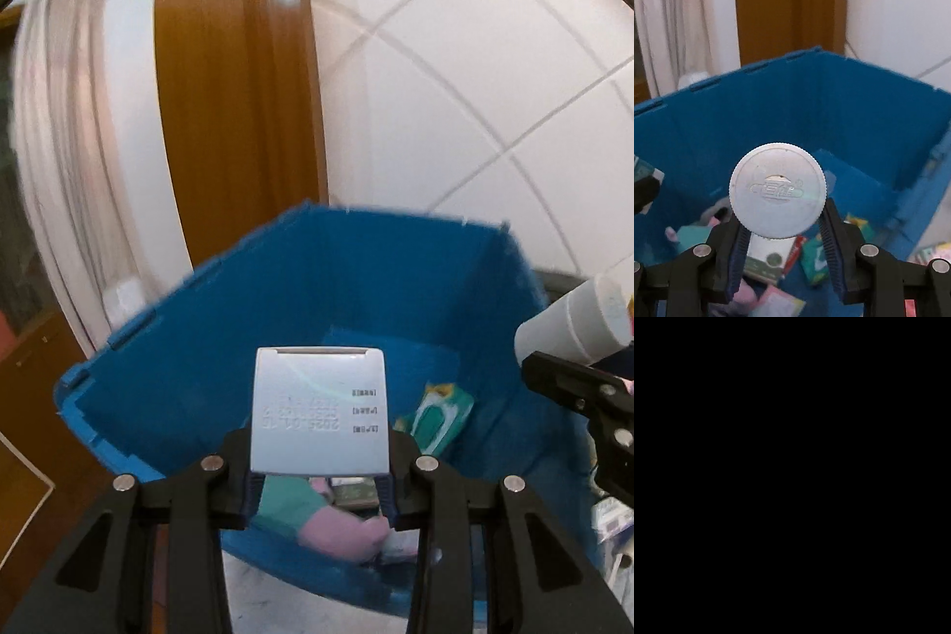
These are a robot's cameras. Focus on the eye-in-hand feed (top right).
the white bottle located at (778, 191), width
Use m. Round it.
about 0.04 metres
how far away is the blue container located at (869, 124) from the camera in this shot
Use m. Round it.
about 0.57 metres
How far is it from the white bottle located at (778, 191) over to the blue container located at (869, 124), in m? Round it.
about 0.53 metres
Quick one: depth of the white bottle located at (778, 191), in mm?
about 88 millimetres
